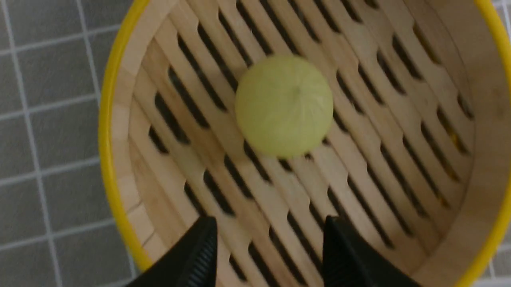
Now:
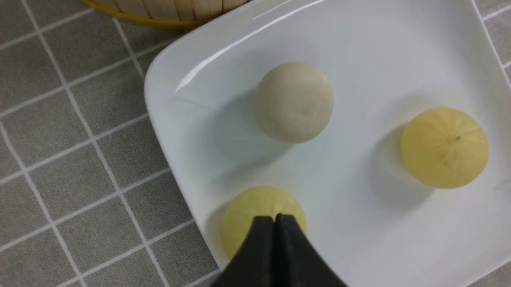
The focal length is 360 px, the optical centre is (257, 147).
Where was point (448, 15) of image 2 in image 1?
out of view
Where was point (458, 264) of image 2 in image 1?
out of view
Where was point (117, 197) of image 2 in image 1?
out of view
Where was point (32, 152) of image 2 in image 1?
out of view
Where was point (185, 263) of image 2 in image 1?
out of view
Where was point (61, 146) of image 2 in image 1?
out of view
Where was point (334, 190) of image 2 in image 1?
out of view
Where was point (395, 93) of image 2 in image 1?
out of view
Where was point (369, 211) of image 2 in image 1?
out of view
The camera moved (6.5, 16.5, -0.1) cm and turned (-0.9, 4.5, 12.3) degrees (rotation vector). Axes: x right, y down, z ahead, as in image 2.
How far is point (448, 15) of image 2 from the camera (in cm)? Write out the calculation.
Same point in image 1: out of view, so can't triangulate
Depth by eye ≈ 29.6 cm
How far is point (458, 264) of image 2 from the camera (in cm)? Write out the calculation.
Same point in image 1: out of view, so can't triangulate
Depth by eye ≈ 27.2 cm
